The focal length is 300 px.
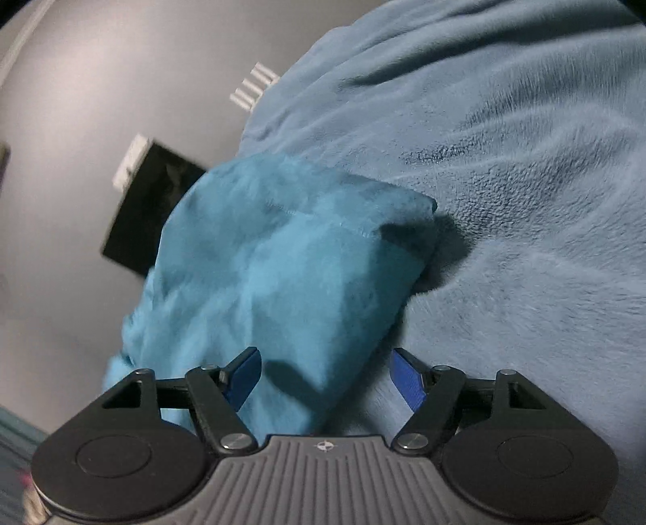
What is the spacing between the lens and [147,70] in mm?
1368

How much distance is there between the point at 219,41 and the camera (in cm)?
141.6

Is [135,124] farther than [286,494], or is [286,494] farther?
[135,124]

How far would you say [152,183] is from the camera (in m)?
1.54

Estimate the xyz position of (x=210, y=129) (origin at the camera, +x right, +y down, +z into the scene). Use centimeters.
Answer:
(-66.9, -92.3, 164.6)

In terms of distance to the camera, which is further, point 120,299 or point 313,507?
point 120,299

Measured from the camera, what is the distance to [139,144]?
1564 millimetres

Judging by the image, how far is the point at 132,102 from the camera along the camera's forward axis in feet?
4.70

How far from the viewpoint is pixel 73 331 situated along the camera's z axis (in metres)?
1.87

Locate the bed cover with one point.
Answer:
(525, 202)

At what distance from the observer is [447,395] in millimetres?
75

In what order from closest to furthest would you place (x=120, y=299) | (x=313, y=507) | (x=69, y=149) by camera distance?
(x=313, y=507) → (x=69, y=149) → (x=120, y=299)

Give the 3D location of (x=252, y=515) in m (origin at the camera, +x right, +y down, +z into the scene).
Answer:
(-0.012, 0.041, 0.041)

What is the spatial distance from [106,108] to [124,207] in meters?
0.70

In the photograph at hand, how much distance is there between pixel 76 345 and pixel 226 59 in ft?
7.90

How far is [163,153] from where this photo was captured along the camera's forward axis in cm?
149.9

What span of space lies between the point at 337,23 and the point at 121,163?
1.68m

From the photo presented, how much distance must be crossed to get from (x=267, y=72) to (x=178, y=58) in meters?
0.59
